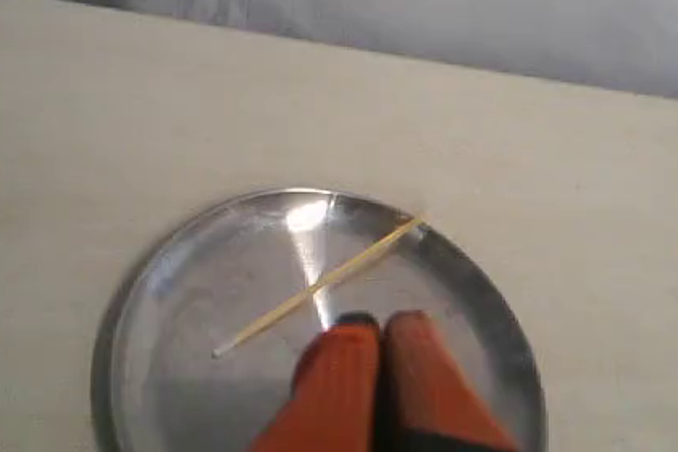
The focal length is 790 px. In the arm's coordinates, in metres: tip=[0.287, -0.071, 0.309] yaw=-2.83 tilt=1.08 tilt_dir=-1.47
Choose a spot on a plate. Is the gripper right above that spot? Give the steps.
Plate: pixel (168, 372)
Spot straight below the gripper: below the image
Offset right in the image ~ 0.000 m
Offset up in the image ~ 0.137 m
Image right, in the arm's axes = (cos(yaw), sin(yaw)) = (cos(-2.83), sin(-2.83)) = (-0.952, -0.307)
Image up, in the arm's axes = (-sin(yaw), cos(yaw)) = (0.307, -0.952)
Move = offset right * image right + offset up * image up = 0.000 * (-0.952, -0.307) + 0.137 * (0.307, -0.952) = (0.042, -0.130) m
Goal = tip + move = (0.287, -0.071) + (0.042, -0.130) = (0.329, -0.201) m
Length of the move = sqrt(0.042**2 + (-0.130)**2) = 0.137 m
Lined up (within 0.02 m)? 0.137 >= 0.02, so no
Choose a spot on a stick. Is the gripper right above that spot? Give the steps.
Stick: pixel (318, 284)
Spot straight below the gripper: below the image
Offset right in the image ~ 0.083 m
Offset up in the image ~ 0.210 m
Image right, in the arm's axes = (cos(yaw), sin(yaw)) = (cos(-2.83), sin(-2.83)) = (-0.952, -0.307)
Image up, in the arm's axes = (-sin(yaw), cos(yaw)) = (0.307, -0.952)
Move = offset right * image right + offset up * image up = 0.083 * (-0.952, -0.307) + 0.210 * (0.307, -0.952) = (-0.015, -0.225) m
Goal = tip + move = (0.287, -0.071) + (-0.015, -0.225) = (0.272, -0.296) m
Length of the move = sqrt((-0.015)**2 + (-0.225)**2) = 0.225 m
Lined up (within 0.02 m)? 0.225 >= 0.02, so no
